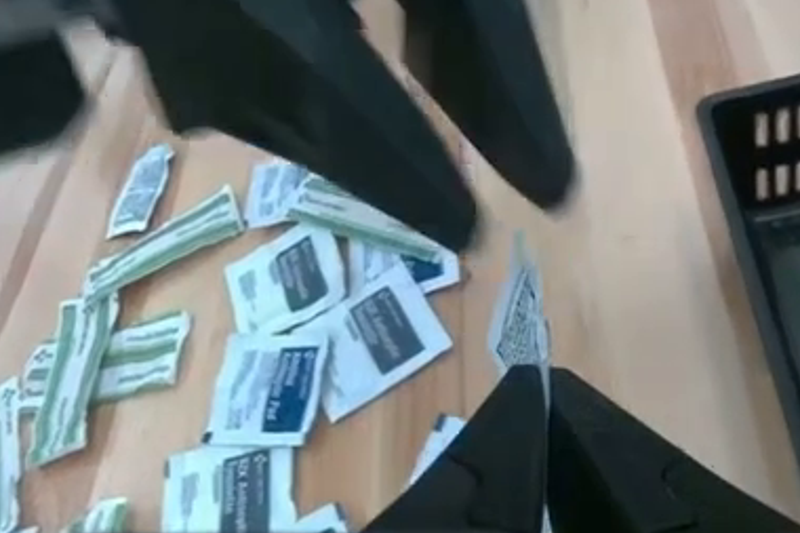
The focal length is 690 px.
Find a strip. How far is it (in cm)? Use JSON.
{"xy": [207, 224], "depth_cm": 34.9}
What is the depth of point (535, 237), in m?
0.29
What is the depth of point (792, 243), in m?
0.25
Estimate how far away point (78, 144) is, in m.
0.43
